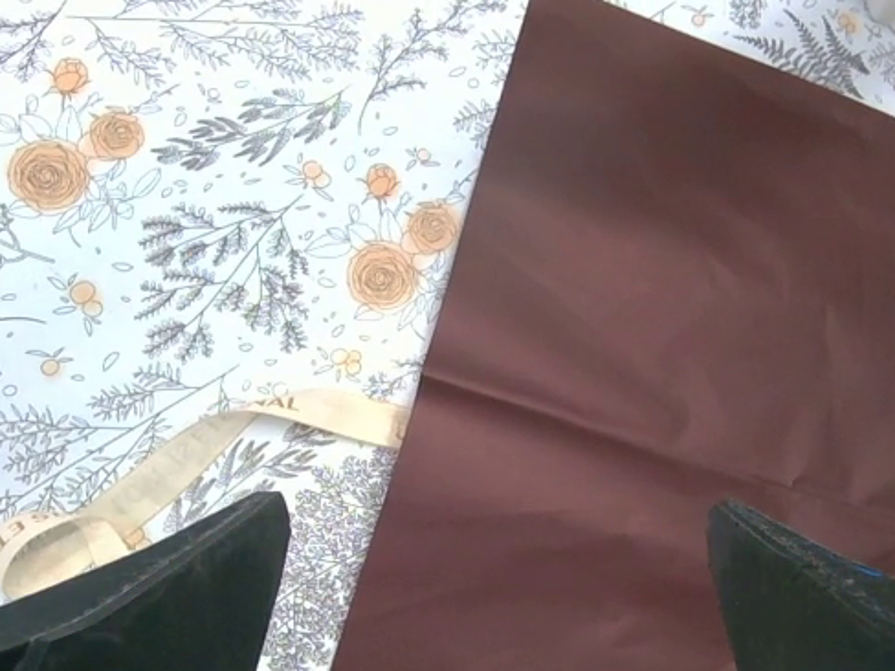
To be in line with the cream ribbon at pixel x=35, y=550, the fingertips should slide 9 inches to the left.
Along where the gripper points, the separation between its tips and the cream ribbon at pixel x=35, y=550 is 4 inches.
